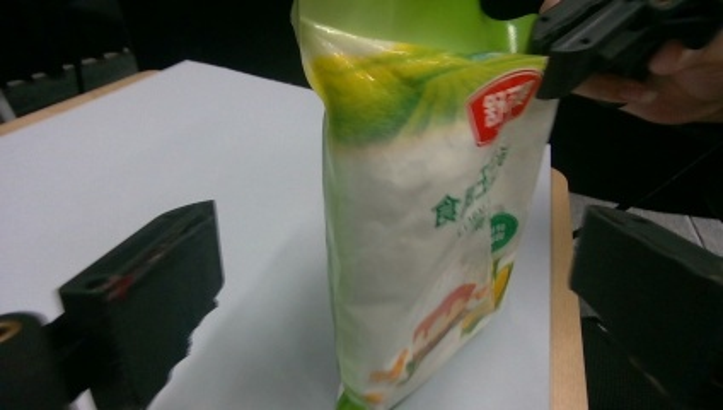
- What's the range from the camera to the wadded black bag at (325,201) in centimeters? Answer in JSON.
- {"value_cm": null}
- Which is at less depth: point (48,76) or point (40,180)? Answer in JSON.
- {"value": "point (40,180)"}
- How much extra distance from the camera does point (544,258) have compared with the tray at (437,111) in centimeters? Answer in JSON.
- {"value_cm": null}
